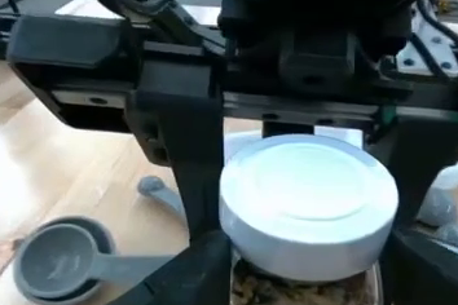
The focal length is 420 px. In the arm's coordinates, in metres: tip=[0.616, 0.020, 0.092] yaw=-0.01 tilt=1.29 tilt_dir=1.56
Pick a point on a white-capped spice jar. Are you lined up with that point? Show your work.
White-capped spice jar: at (308, 208)
Where the gripper would land if it went straight down: (310, 251)
Offset right in the image ≈ -0.002 m
Offset up in the image ≈ -0.001 m
Image right, in the arm's axes = (cos(yaw), sin(yaw)) = (cos(-0.01), sin(-0.01)) = (1.000, -0.010)
Image up, in the arm's axes = (-sin(yaw), cos(yaw)) = (0.010, 1.000)
Move = offset right * image right + offset up * image up = -0.002 * (1.000, -0.010) + (-0.001) * (0.010, 1.000) = (-0.002, -0.001) m
Target = tip + move = (0.616, 0.020) + (-0.002, -0.001) = (0.614, 0.019) m
Length of the move = sqrt((-0.002)^2 + (-0.001)^2) = 0.002 m
Lined up (within 0.02 m)? 0.002 < 0.02, so yes
